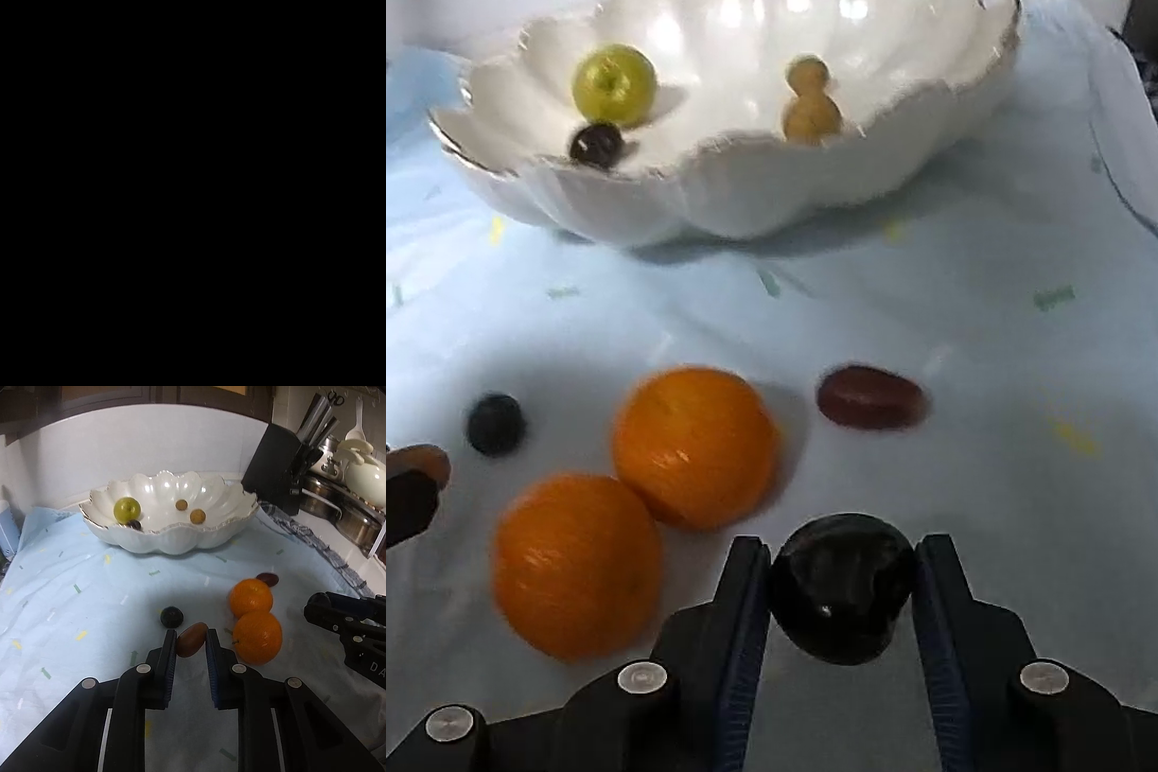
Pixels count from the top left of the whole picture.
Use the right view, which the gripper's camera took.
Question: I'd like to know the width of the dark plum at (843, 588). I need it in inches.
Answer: 1.0 inches

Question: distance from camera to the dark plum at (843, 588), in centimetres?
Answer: 10.9 centimetres

